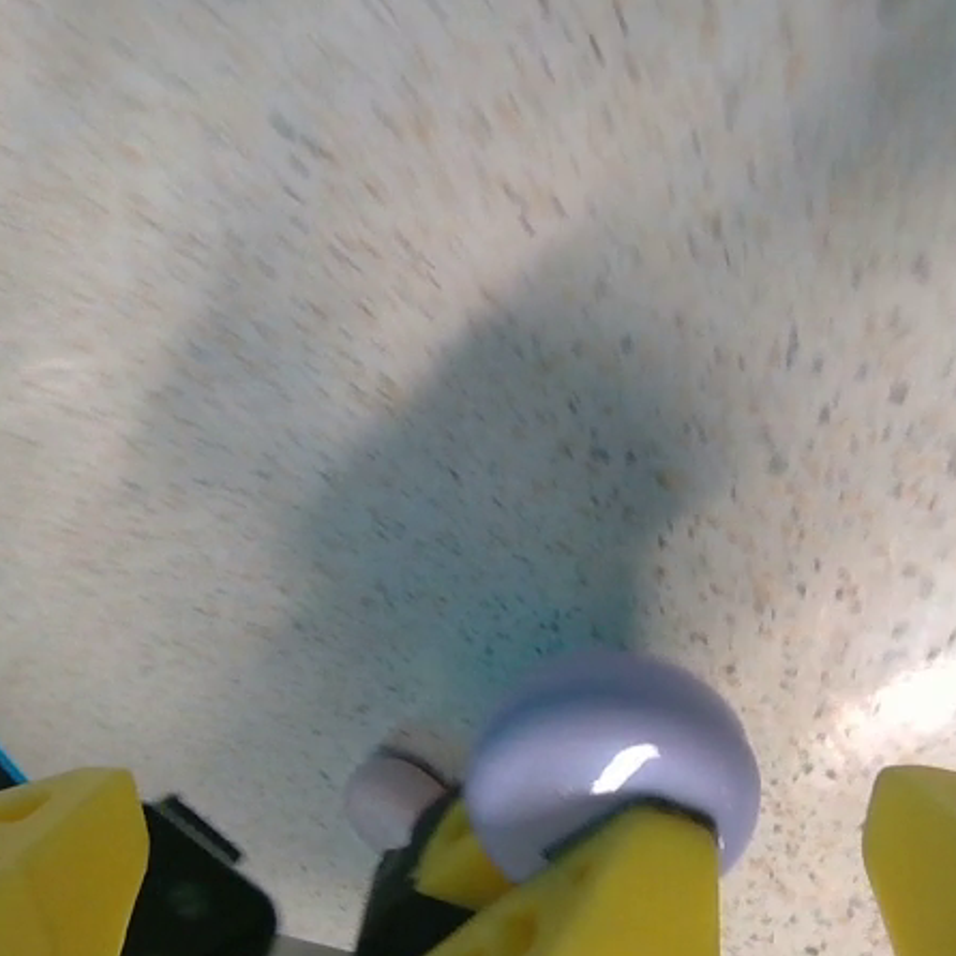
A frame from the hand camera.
sideways offset of the case from fingertips = Right 0.7 in.
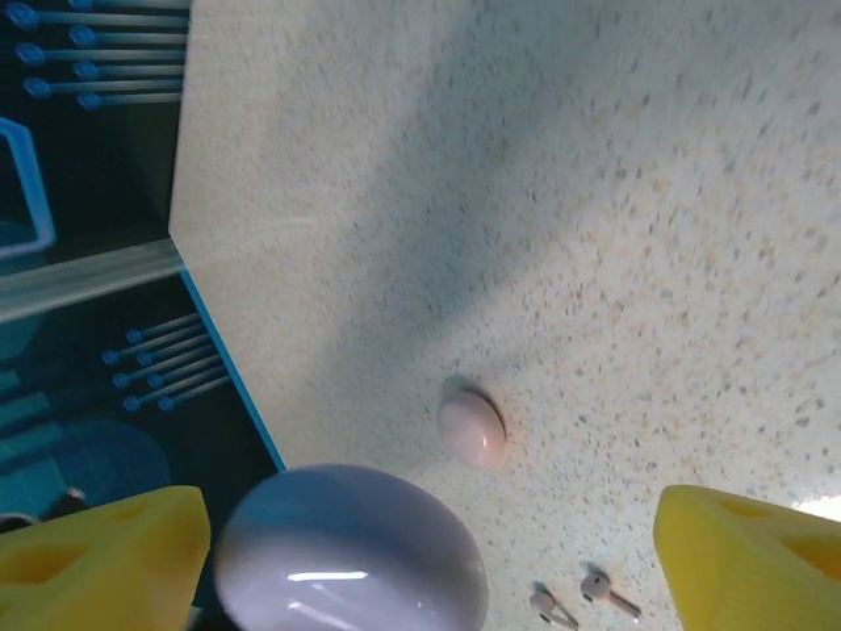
sideways offset of the closed pink case at (471, 429) from fingertips = Right 1.1 in.
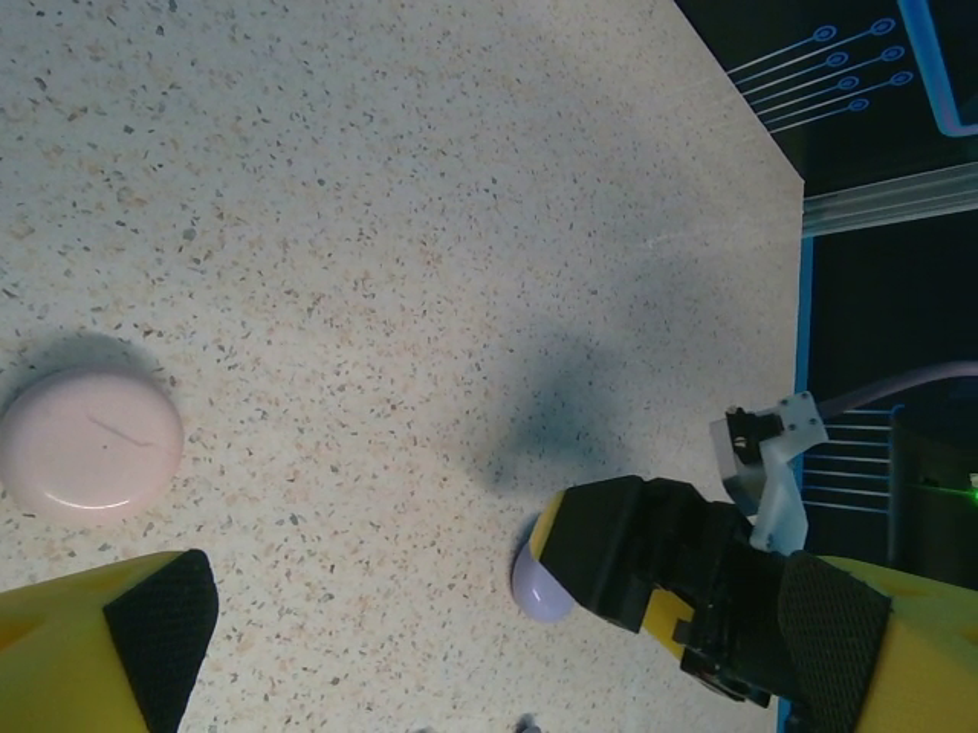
sideways offset of the purple case at (535, 584) from fingertips = Right 0.9 in.
